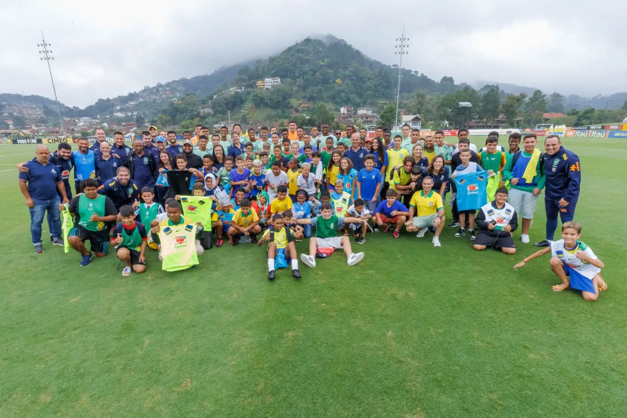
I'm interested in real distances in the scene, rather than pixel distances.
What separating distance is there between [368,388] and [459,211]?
469 cm

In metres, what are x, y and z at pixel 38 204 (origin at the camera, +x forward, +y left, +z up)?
(5.73, 5.21, 0.09)

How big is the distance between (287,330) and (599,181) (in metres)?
13.4

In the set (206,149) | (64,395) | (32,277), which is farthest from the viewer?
(206,149)

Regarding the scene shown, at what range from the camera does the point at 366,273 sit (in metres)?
4.72

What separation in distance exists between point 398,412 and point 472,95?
82.8 metres

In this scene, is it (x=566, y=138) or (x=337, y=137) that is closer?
(x=337, y=137)

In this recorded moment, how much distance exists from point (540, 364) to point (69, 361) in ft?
15.3

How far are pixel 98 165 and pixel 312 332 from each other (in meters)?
5.95

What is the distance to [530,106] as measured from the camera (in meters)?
68.6

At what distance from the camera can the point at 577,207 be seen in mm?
7828

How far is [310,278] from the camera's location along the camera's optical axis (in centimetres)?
460

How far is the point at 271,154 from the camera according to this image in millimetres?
7953

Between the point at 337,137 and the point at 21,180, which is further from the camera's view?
the point at 337,137

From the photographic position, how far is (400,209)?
6.20m

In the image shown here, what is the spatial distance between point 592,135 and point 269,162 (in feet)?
147

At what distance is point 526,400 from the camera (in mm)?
2547

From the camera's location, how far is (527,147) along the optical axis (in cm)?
552

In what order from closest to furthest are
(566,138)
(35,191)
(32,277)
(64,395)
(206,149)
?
(64,395)
(32,277)
(35,191)
(206,149)
(566,138)

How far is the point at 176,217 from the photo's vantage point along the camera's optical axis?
16.5ft

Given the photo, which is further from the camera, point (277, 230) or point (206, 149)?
point (206, 149)

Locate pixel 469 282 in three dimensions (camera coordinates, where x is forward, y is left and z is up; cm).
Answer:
(437, -226, -107)

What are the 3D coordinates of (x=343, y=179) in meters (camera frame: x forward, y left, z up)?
(6.41, -0.63, 0.62)
